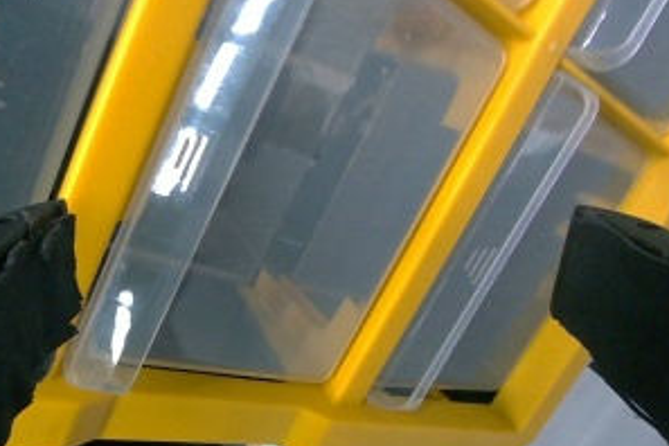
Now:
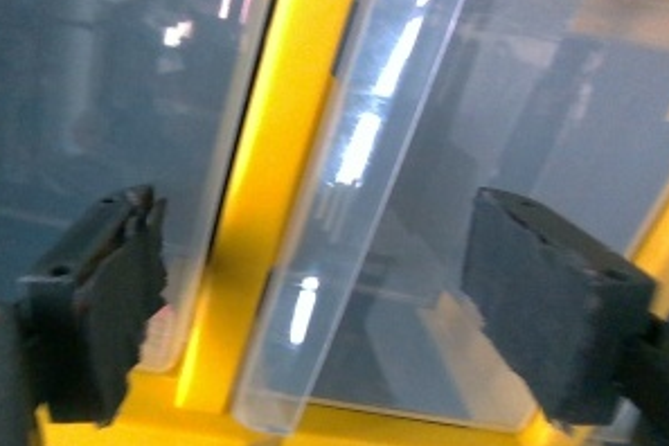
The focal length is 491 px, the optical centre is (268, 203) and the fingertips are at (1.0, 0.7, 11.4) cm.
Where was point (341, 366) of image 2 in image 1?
[170, 333]
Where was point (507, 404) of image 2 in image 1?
[315, 360]
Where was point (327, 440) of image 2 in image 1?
[160, 397]
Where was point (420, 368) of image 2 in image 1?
[239, 333]
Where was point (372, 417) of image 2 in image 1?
[201, 376]
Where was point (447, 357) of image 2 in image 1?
[265, 325]
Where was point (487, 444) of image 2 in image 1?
[300, 394]
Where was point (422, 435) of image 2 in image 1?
[245, 390]
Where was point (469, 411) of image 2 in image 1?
[283, 367]
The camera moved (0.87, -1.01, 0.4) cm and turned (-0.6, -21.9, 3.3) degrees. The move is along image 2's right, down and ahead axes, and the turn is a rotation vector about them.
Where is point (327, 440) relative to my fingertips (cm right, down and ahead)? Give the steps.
In image 1: (160, 397)
Lens distortion: small
Corrected for the turn = (160, 397) rotated by (0.6, 21.9, -3.3) degrees = (361, 390)
Parallax in y = 390 - 440 = -50 px
Pixels from centre = 390 - 203 = 187 px
Depth = (focal length * move down - pixels from centre * move ahead) / parallax = (491 * (-1.01) - 187 * 0.4) / (-50) = (-495.91 - 74.8) / (-50) = -570.71 / (-50) = 11.4 cm
Right of the camera = (x - centre x) * depth / focal length = (327 - 268) * 11.4 / 491 = 1.4 cm
Down from the camera = (y - centre y) * depth / focal length = (440 - 203) * 11.4 / 491 = 5.5 cm
Offset = (right, down, depth) - fingertips = (1.4, 5.5, 11.4) - (1.0, 0.7, 11.4) = (0.4, 4.8, 0.0) cm
Would closing now pinch that exact spot? no
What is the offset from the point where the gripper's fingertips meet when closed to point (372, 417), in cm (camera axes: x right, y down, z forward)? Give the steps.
In image 1: (201, 376)
Lens distortion: small
Corrected for the turn = (201, 376) rotated by (0.6, 21.9, -3.3) degrees = (402, 373)
Parallax in y = 373 - 417 = -44 px
Pixels from centre = 373 - 203 = 170 px
Depth = (focal length * move down - pixels from centre * move ahead) / parallax = (491 * (-1.01) - 170 * 0.4) / (-44) = (-495.91 - 68) / (-44) = -563.91 / (-44) = 12.8 cm
Right of the camera = (x - centre x) * depth / focal length = (372 - 268) * 12.8 / 491 = 2.7 cm
Down from the camera = (y - centre y) * depth / focal length = (417 - 203) * 12.8 / 491 = 5.6 cm
Offset = (right, down, depth) - fingertips = (2.7, 5.6, 12.8) - (1.0, 0.7, 11.4) = (1.7, 4.9, 1.4) cm
Would closing now pinch that exact spot? no
